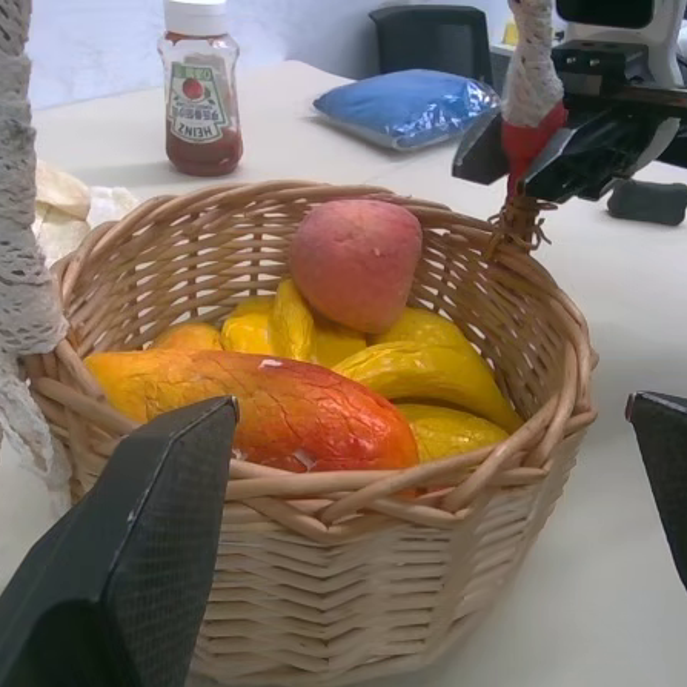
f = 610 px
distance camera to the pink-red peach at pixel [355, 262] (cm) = 25.8
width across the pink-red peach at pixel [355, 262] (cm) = 6.0
